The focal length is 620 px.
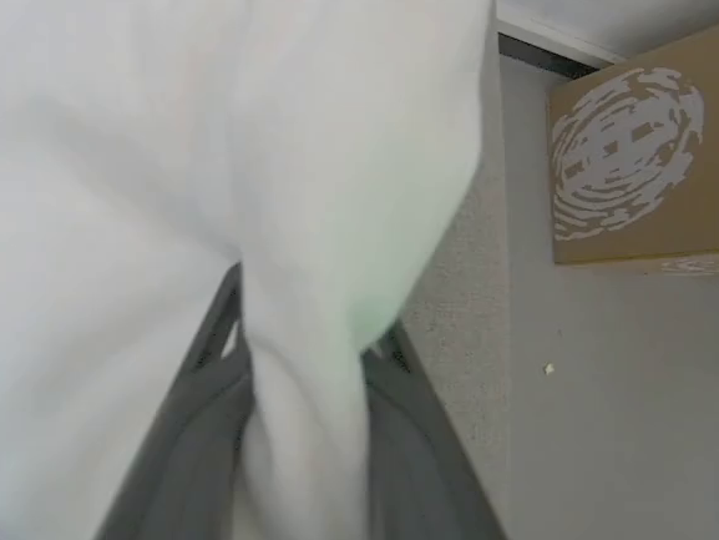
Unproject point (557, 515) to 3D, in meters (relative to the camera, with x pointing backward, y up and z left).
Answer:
(-0.773, -0.283, -0.227)

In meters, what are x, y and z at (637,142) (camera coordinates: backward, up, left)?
(-0.715, 0.145, -0.313)

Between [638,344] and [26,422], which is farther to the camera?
[638,344]

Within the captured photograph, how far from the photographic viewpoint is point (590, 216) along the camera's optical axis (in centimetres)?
76.9

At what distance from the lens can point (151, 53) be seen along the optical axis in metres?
0.10

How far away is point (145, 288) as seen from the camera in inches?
4.41

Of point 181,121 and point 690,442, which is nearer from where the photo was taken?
point 181,121

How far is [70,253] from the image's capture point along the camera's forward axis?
0.365 feet

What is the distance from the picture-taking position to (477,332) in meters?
0.27

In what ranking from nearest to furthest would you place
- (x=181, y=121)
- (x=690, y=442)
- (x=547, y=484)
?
(x=181, y=121), (x=547, y=484), (x=690, y=442)

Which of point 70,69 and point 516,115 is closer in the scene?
point 70,69

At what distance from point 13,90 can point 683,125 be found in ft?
2.30

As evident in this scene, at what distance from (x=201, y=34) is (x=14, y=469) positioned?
0.09 m

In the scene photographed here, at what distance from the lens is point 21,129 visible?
0.11m

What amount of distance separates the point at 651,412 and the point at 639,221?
29.4cm

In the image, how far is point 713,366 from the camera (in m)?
0.94

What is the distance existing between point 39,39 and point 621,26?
0.76 metres

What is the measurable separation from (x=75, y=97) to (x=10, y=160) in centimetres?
1.9

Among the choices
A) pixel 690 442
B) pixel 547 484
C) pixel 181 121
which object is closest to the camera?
pixel 181 121

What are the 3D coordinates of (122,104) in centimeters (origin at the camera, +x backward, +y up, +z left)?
(-10.5, 3.0, 4.3)

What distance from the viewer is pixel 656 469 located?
86.1cm

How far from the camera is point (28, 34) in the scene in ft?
0.35
